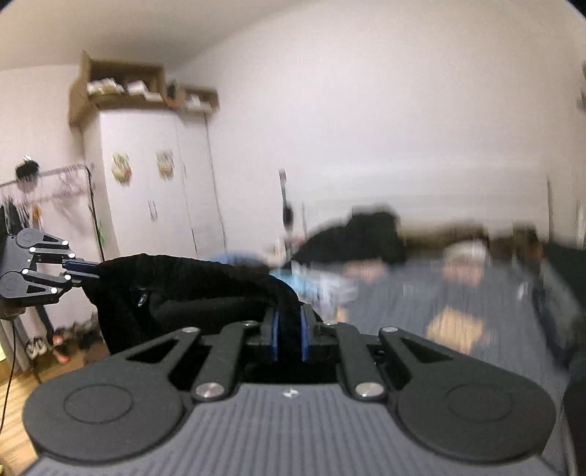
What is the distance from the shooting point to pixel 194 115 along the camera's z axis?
2.342 metres

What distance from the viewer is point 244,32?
6.410 ft

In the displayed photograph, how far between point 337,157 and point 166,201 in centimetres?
147.8

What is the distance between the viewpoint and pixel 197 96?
2.183m

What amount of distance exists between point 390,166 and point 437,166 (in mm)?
335

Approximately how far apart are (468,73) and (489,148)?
537mm

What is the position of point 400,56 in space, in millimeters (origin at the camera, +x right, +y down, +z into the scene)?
(771, -1316, 1452)

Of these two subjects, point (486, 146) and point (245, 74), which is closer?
point (486, 146)

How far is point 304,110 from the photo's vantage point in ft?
6.387

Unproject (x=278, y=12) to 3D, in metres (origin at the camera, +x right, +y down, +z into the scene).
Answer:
(-0.096, -2.031, 1.733)

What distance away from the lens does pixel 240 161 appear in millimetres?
2404

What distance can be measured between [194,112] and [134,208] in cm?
111.6

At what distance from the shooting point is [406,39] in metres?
1.376

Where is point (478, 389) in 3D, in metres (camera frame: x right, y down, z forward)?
(0.047, 0.036, 0.049)

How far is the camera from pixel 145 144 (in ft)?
6.406

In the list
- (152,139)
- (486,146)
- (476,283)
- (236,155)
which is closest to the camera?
(476,283)

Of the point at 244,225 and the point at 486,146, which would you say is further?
the point at 244,225

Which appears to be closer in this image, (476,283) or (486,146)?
(476,283)

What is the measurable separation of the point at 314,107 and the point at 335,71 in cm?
34.0

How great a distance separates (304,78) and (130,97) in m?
1.393

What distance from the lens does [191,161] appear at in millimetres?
2378

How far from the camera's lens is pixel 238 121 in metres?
2.289

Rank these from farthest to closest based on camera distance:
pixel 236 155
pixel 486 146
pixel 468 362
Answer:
pixel 236 155, pixel 486 146, pixel 468 362
